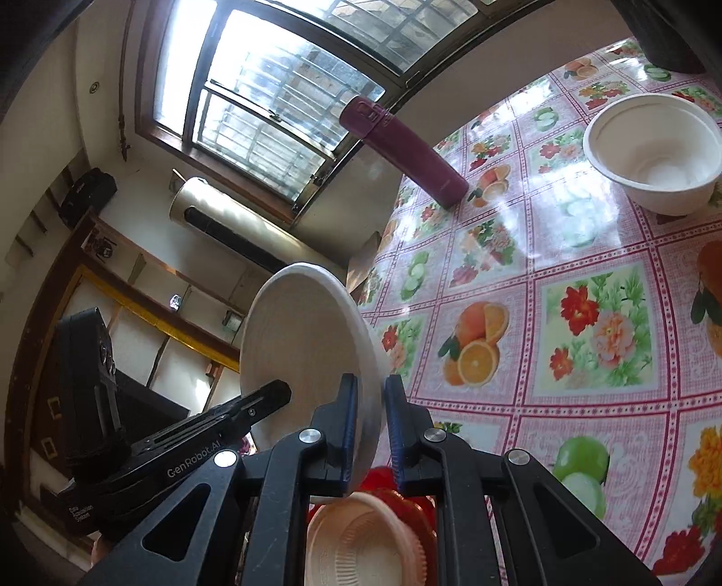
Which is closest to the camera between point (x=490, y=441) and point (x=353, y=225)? point (x=490, y=441)
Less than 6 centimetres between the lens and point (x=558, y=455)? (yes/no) no
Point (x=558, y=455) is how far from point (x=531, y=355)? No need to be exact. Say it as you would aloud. eight centimetres
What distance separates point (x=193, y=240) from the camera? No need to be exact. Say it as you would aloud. one hundred eighty centimetres
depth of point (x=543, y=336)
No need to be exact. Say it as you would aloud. nineteen centimetres
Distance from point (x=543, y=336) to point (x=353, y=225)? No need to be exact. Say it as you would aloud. one hundred seventy-seven centimetres
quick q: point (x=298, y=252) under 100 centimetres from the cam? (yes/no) no
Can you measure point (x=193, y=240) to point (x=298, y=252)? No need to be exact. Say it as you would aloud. eighty-seven centimetres
